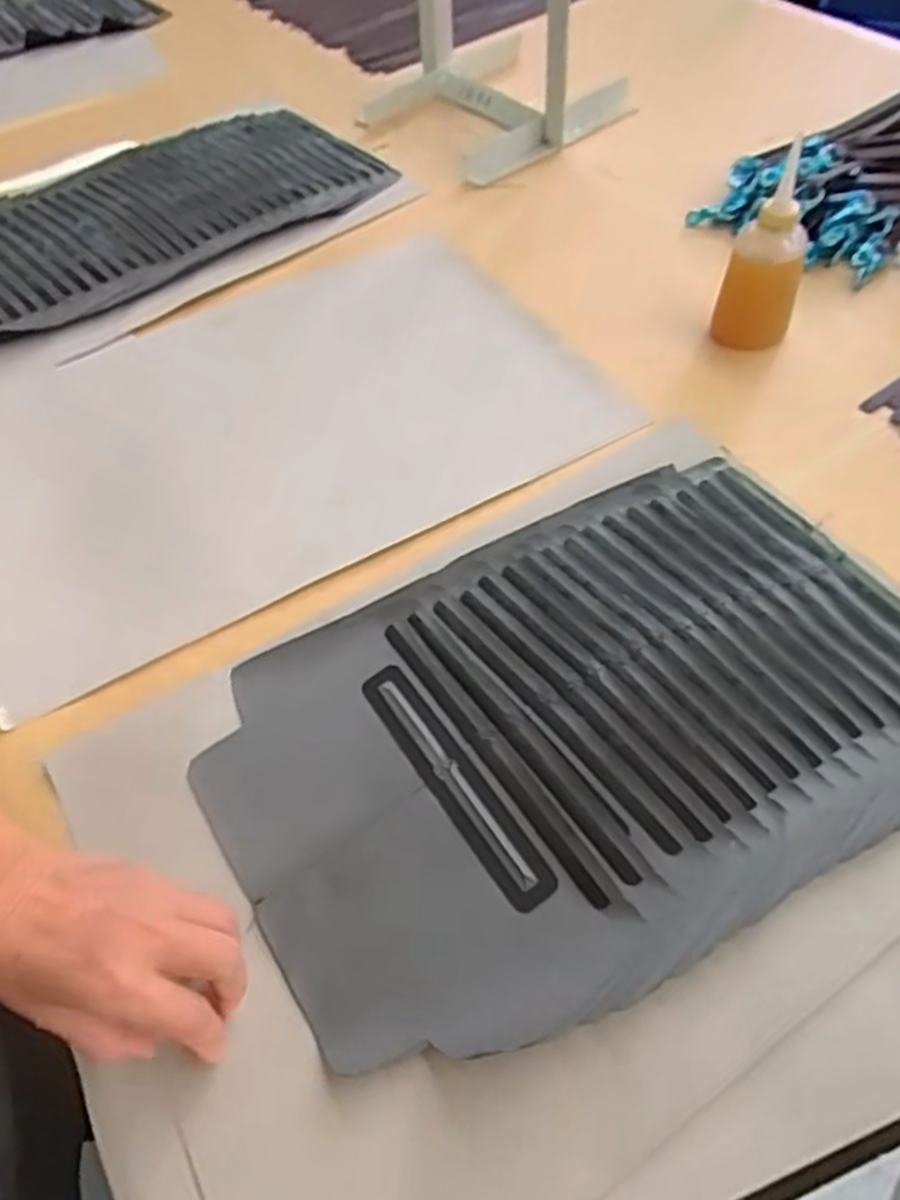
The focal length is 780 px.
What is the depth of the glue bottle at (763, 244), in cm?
64.3
